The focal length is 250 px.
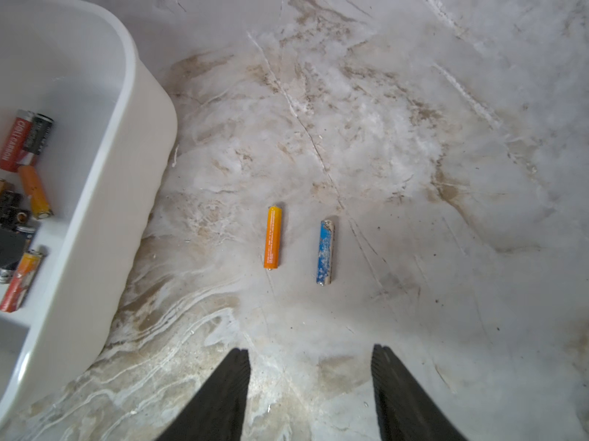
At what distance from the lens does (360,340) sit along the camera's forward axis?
0.563ft

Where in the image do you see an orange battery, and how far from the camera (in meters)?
(273,237), 0.182 meters

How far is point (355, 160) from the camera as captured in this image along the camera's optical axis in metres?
0.190

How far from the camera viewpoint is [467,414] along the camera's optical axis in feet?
0.512

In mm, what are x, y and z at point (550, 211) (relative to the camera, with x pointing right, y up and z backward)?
(184, 6, -165)

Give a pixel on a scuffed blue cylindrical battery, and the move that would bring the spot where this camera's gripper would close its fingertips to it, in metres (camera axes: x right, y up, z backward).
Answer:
(324,252), offset (0.015, 0.029, -0.079)

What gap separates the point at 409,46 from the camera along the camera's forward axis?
0.197m

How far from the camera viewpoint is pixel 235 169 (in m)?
0.202

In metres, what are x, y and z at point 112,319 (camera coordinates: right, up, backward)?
(-0.137, -0.070, -0.199)

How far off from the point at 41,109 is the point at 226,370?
0.935ft

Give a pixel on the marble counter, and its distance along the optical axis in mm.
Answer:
(461, 192), 176 mm

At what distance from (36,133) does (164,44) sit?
12.6 centimetres

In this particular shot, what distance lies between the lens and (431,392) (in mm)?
161

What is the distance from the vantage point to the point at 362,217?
0.183 m

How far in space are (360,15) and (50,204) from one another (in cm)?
29.7

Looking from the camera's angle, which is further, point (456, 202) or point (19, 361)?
point (456, 202)

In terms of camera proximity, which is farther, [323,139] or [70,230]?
[323,139]

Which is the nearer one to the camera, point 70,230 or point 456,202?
point 70,230

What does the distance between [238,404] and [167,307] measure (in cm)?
13.2

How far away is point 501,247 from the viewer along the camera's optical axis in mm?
167
